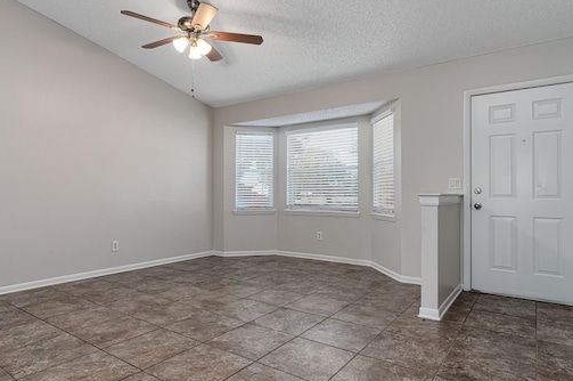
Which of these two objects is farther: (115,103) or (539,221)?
(115,103)

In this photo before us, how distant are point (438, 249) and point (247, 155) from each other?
376 centimetres

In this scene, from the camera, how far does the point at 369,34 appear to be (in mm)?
3434

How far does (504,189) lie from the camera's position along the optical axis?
11.5 ft

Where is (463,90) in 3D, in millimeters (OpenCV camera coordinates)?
(1918, -1084, 3672)

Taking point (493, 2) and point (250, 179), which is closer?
point (493, 2)

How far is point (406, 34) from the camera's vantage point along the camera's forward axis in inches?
132

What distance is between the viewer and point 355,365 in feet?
6.79

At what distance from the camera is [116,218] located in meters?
4.56

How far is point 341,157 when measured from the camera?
5.31 metres

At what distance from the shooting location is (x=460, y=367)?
2041 millimetres

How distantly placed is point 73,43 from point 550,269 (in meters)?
5.85

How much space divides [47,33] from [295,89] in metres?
3.12

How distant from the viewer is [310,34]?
3549mm

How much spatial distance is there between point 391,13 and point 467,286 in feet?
9.52

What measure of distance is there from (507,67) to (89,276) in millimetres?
5377

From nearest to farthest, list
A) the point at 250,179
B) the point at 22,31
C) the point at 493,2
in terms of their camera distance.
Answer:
the point at 493,2
the point at 22,31
the point at 250,179

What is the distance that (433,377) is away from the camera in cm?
194

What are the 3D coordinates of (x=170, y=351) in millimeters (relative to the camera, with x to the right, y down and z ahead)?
(-781, 1081, 2255)

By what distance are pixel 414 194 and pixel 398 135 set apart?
0.75 metres

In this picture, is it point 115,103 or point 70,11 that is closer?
point 70,11

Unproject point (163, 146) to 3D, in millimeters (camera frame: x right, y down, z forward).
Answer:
(-1892, -674, 5149)

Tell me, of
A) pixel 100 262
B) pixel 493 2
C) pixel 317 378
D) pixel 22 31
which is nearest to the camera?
pixel 317 378
